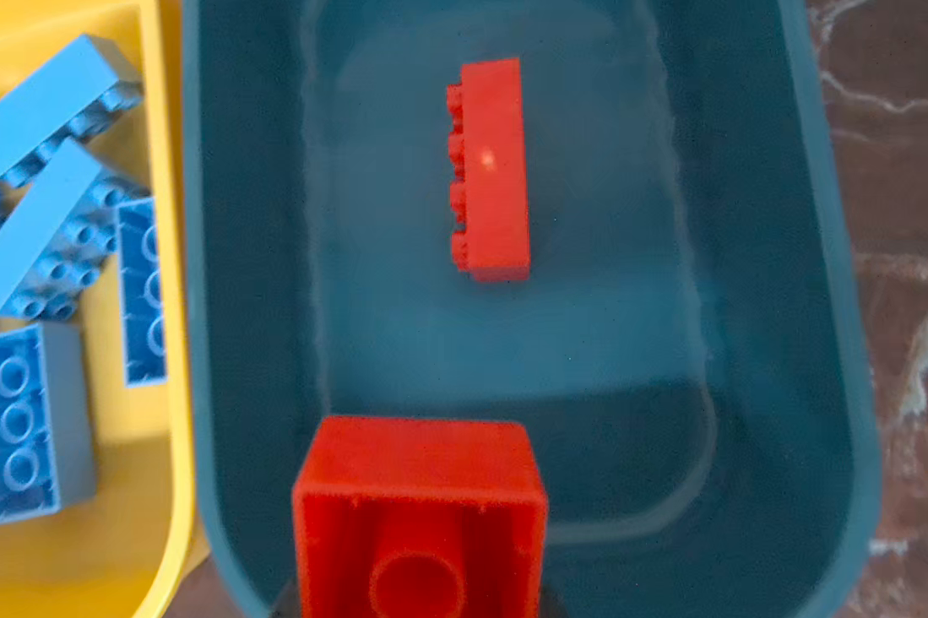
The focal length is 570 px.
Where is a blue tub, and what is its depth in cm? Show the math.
Location: (785, 293)
Endpoints: (187, 236), (843, 221)
Apparent span = sqrt((843 - 187)^2 + (236 - 221)^2) = 656 px
Real span: about 16.6 cm
Distance = focal length * real span / apparent span = 570 * 16.6 / 656 = 14.4 cm
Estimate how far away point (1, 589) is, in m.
0.21
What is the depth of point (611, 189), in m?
0.20
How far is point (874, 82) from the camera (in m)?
0.20
